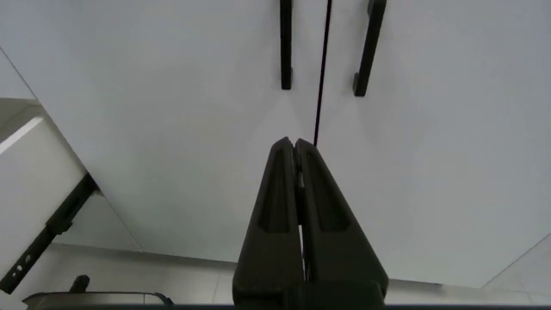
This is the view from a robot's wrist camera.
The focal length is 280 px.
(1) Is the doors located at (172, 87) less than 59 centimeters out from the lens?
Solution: yep
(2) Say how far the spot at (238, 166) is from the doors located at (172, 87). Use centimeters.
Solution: 15.6 centimeters
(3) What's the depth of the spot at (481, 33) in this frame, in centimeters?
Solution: 28.3 centimeters
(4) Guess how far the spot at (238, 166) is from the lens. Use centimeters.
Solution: 44.9 centimeters
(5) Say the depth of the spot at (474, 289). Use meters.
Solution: 0.711 meters
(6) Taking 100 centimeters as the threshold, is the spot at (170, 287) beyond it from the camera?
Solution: nope
